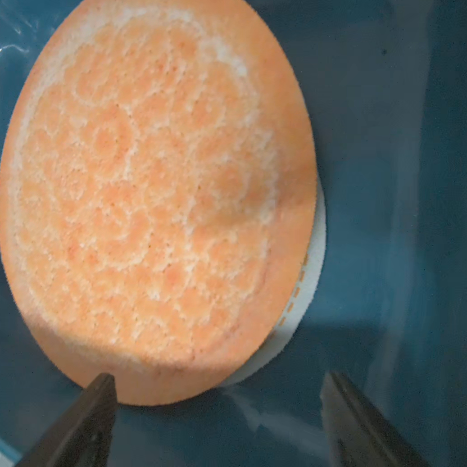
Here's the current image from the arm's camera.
Input: The orange coaster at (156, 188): how far above or below the gripper axis, as the wrist camera sees it? Use centimetres.
Output: Up: 2.8 centimeters
Input: Is the orange coaster located at the right of the gripper, in this picture?
Output: No
